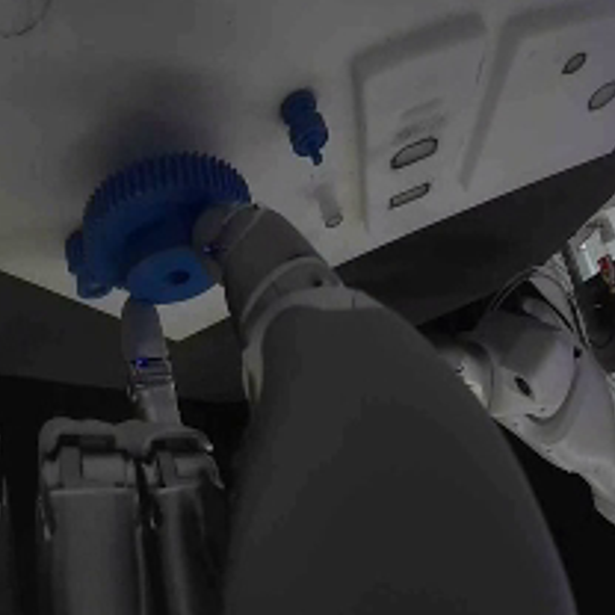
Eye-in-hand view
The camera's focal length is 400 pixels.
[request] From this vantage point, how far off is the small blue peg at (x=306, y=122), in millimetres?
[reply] about 139 millimetres
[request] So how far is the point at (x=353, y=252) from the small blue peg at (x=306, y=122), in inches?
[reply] about 6.4 inches
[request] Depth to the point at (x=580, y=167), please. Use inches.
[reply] about 11.5 inches
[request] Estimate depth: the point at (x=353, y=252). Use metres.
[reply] about 0.297 metres
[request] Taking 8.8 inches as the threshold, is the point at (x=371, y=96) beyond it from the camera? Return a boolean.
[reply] false
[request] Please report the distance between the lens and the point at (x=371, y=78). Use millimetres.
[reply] about 137 millimetres
